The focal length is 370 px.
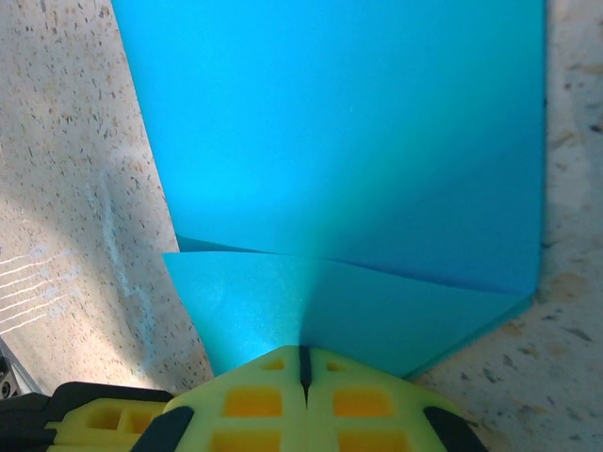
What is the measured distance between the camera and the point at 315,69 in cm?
6.8

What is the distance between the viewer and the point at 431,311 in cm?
6.7

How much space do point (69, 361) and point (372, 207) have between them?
31.0 cm

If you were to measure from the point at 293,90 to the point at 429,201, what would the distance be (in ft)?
0.112

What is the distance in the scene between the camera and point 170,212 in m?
0.116

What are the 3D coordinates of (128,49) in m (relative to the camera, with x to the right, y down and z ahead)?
(-0.049, -0.051, 0.104)

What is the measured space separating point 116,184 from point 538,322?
0.135 meters

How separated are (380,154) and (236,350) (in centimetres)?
8.0

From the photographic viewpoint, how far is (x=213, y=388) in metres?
0.068

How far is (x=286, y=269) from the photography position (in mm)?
89

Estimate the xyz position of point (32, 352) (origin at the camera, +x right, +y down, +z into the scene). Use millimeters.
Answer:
(-290, 132, 392)

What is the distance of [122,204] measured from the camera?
137 mm

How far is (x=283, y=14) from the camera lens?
68mm

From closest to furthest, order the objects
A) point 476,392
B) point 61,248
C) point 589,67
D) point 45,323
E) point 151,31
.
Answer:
point 589,67 < point 476,392 < point 151,31 < point 61,248 < point 45,323

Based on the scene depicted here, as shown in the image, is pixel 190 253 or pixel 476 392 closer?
pixel 476 392

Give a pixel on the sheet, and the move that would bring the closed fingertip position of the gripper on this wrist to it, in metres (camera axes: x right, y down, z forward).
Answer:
(330, 133), offset (0.004, -0.053, -0.023)

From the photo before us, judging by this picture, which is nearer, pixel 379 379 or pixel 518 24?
pixel 518 24

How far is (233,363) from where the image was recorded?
11.8cm
